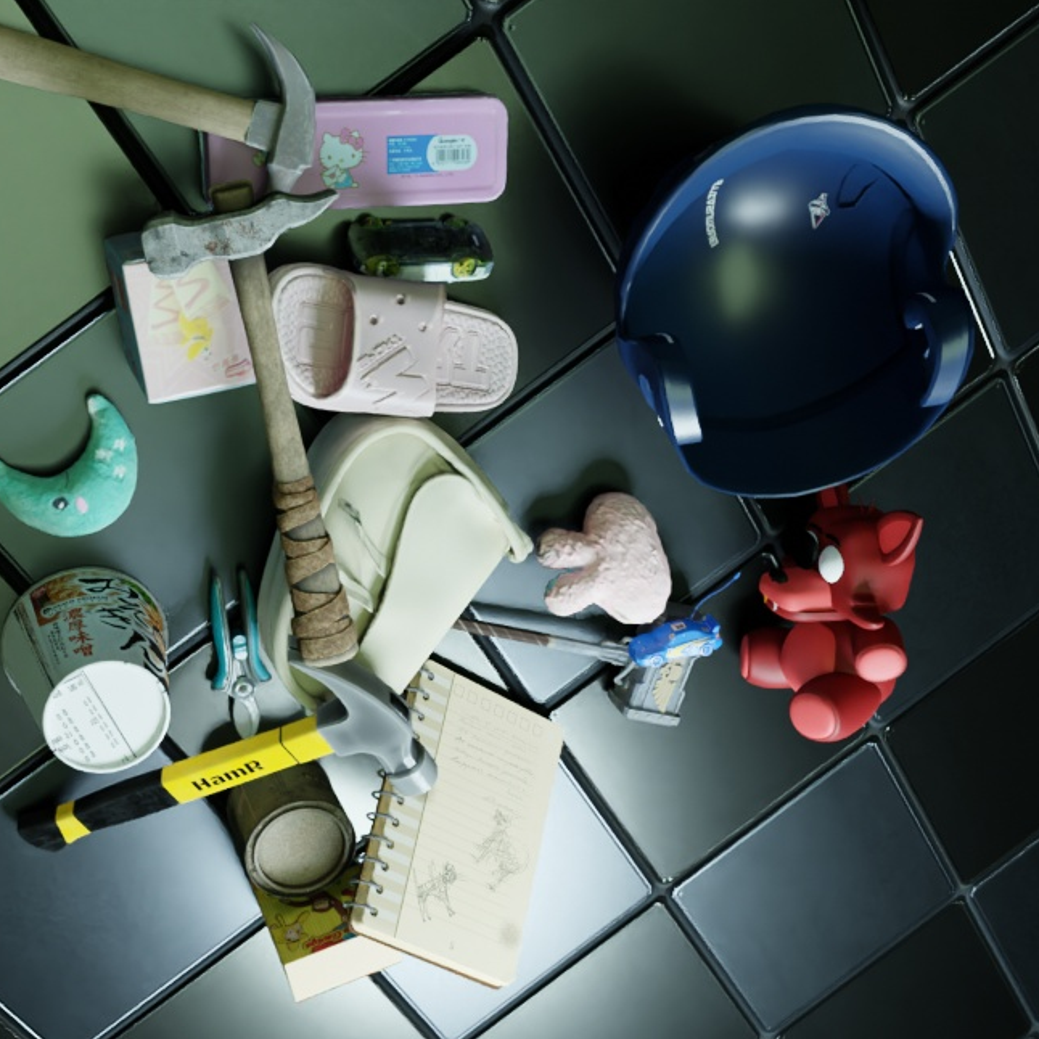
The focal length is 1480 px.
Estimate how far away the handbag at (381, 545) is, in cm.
107.4
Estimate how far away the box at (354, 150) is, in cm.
100.7
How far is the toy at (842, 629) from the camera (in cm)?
120.4
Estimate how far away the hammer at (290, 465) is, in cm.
94.1
